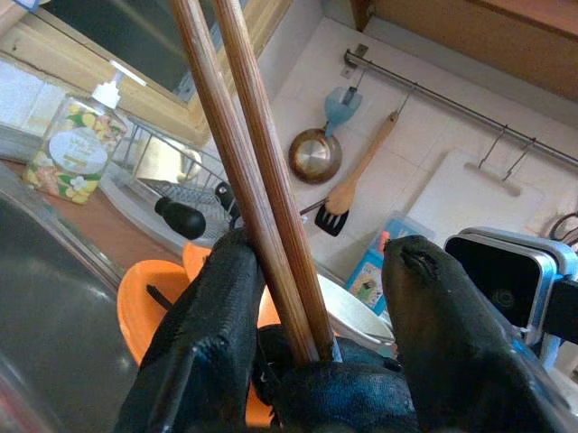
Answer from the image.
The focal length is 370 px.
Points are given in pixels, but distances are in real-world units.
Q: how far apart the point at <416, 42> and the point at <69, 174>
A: About 32 in, straight-line.
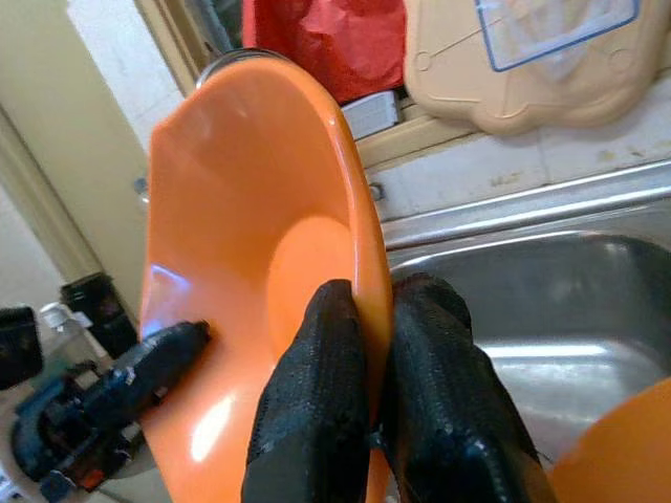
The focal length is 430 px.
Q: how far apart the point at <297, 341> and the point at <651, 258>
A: About 16 in, straight-line.
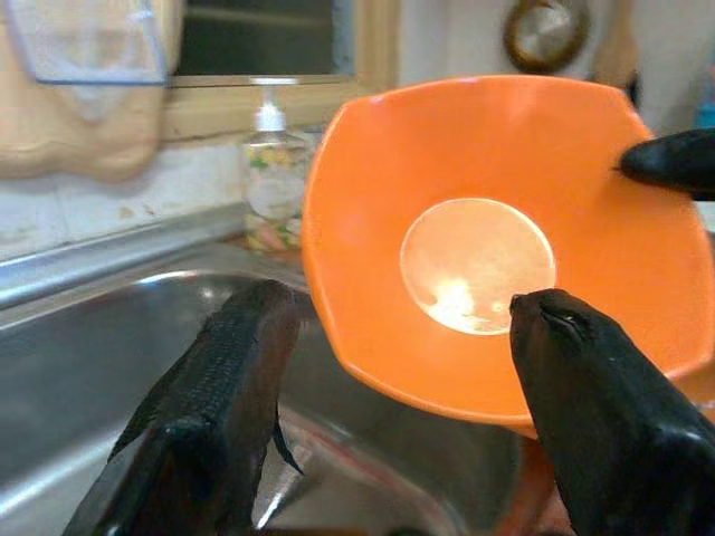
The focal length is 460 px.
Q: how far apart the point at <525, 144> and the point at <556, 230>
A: About 2 in, straight-line.
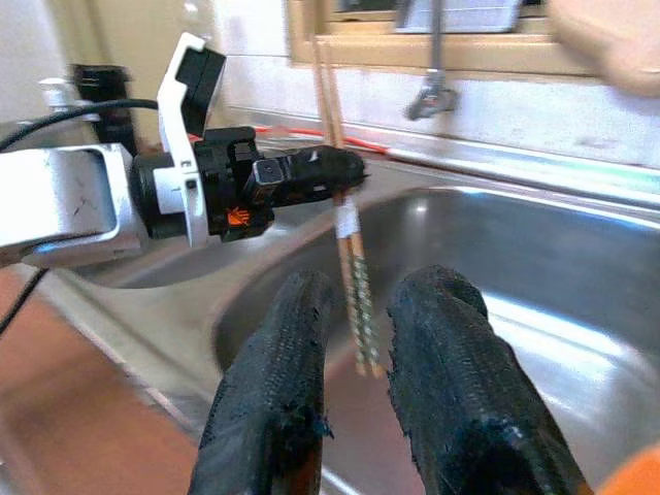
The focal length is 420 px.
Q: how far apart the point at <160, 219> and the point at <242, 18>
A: About 26 in, straight-line.
